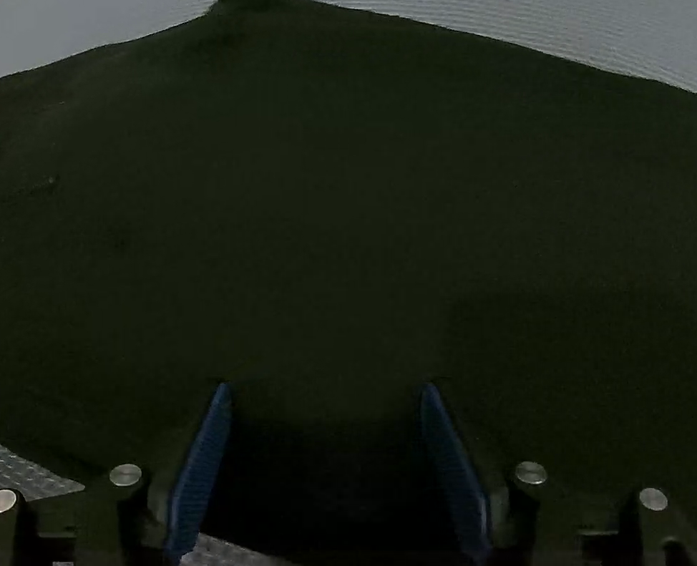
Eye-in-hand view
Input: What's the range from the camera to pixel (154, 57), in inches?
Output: Estimated at 7.2 in.
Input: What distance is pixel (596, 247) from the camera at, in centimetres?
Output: Roughly 13.0 cm.
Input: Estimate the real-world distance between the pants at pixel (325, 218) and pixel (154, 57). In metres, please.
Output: About 0.135 m, straight-line.
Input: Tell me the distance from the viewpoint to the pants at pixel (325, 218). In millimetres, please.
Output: It's roughly 140 mm from the lens.
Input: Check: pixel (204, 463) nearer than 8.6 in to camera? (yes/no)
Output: yes
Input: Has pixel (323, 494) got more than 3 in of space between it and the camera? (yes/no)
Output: yes
